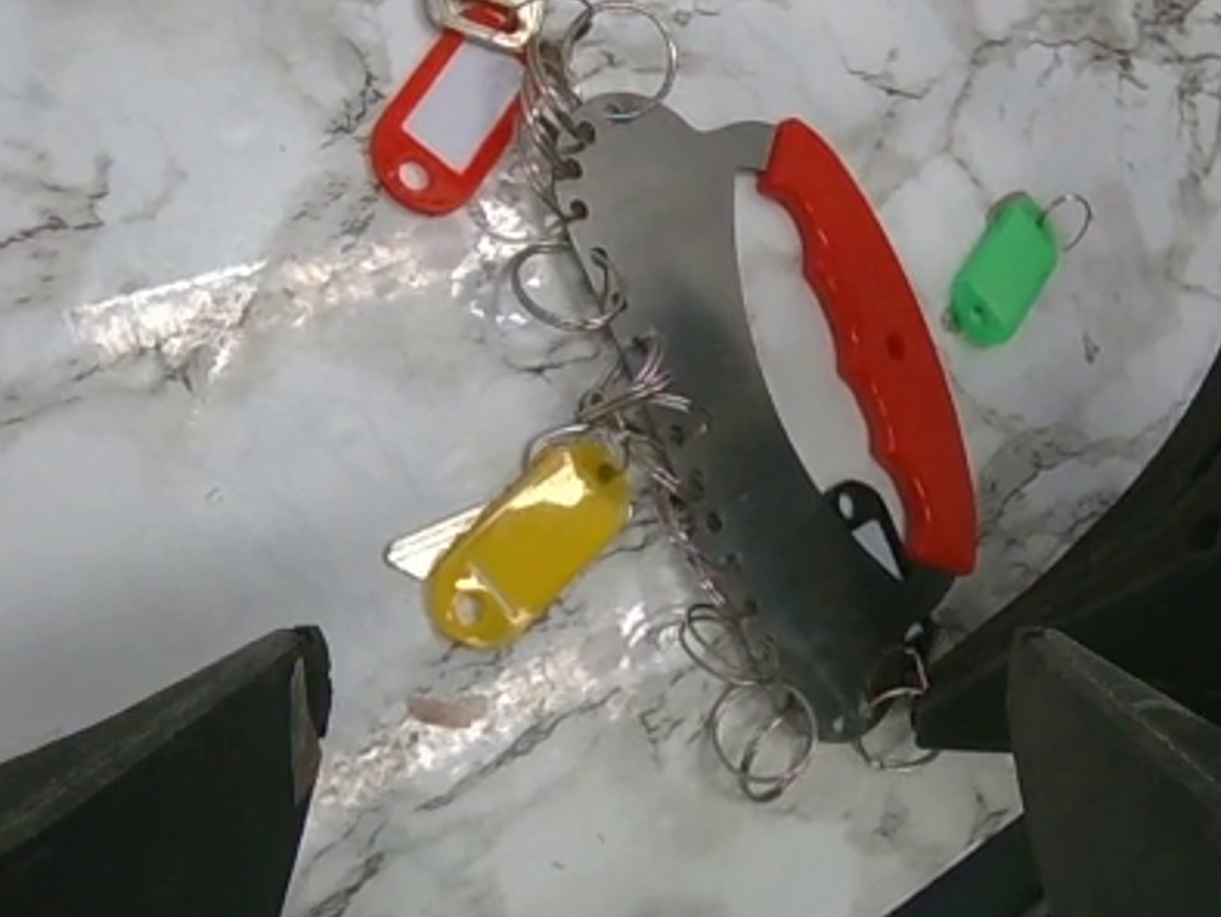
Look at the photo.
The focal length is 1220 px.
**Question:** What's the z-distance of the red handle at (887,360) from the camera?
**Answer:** 29.6 cm

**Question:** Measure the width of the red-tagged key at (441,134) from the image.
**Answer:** 2.2 cm

